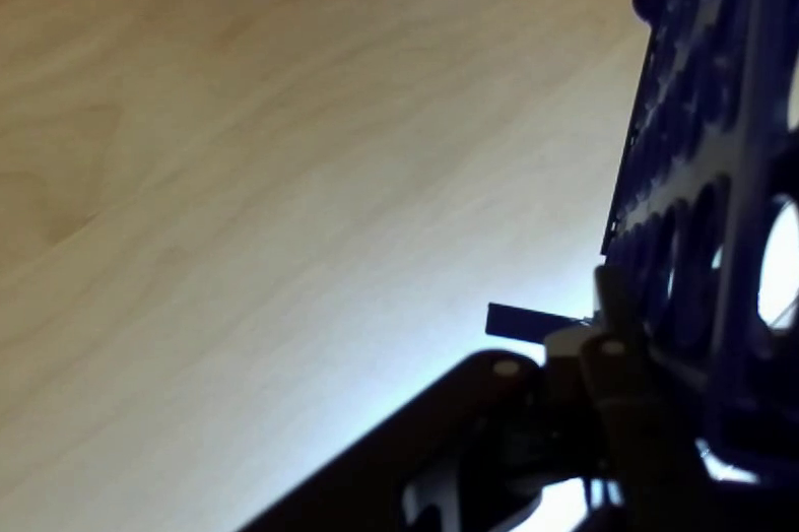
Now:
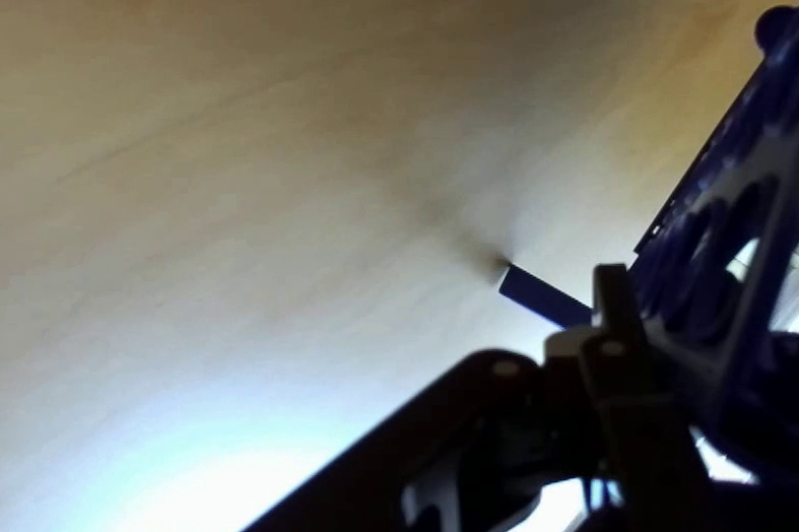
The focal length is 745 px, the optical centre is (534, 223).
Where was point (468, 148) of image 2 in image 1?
[475, 89]
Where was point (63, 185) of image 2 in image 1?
[205, 137]
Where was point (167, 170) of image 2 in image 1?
[257, 125]
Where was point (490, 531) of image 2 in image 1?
on the gripper
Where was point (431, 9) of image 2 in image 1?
[402, 3]
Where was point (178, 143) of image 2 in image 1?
[259, 109]
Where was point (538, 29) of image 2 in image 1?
out of view
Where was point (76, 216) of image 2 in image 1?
[216, 154]
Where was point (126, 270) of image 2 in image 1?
[253, 184]
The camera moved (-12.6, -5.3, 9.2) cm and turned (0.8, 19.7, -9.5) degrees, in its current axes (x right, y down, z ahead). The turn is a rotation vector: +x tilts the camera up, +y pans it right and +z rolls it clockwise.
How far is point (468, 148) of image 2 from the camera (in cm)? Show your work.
Match in image 1: (475, 89)
Lens distortion: small
Without the rotation = (475, 89) rotated by (-0.8, -19.7, 9.5) degrees = (226, 57)
Parallax in x = 226 - 468 = -242 px
Pixels from centre = 226 - 534 = -308 px
Depth = (focal length * move right - pixels from centre * move ahead) / parallax = (745 * (-12.6) - (-308) * 9.2) / (-242) = (-9387 - (-2833.6)) / (-242) = -6553.4 / (-242) = 27.1 cm
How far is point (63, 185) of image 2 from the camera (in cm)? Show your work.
Match in image 1: (205, 137)
Lens distortion: small
Without the rotation = (205, 137) rotated by (-0.8, -19.7, 9.5) degrees = (-145, 36)
Parallax in x = -145 - 63 = -208 px
Pixels from centre = -145 - 534 = -679 px
Depth = (focal length * move right - pixels from centre * move ahead) / parallax = (745 * (-12.6) - (-679) * 9.2) / (-208) = (-9387 - (-6246.8)) / (-208) = -3140.2 / (-208) = 15.1 cm
